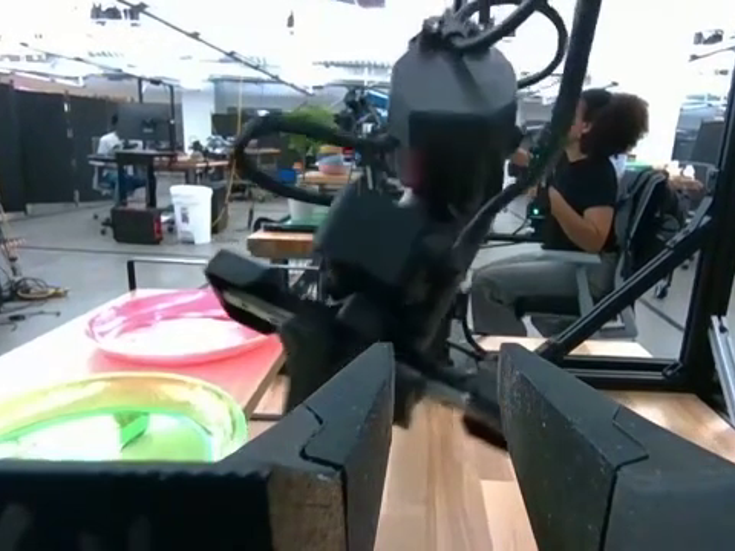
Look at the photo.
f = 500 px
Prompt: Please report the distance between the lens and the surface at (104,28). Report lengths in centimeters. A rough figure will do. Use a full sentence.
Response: In camera coordinates, the surface at (104,28) has a depth of 510 cm.

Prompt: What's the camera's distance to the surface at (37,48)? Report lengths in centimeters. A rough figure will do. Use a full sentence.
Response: In camera coordinates, the surface at (37,48) has a depth of 517 cm.

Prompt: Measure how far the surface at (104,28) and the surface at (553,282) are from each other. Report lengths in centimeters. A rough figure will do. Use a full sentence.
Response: The direct distance between the surface at (104,28) and the surface at (553,282) works out to 528 cm.

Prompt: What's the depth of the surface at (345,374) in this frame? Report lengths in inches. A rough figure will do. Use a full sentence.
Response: Looking through the camera, the surface at (345,374) is about 3 in away.

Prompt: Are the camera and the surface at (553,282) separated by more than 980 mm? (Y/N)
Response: Y

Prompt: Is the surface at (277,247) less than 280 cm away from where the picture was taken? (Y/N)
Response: Y

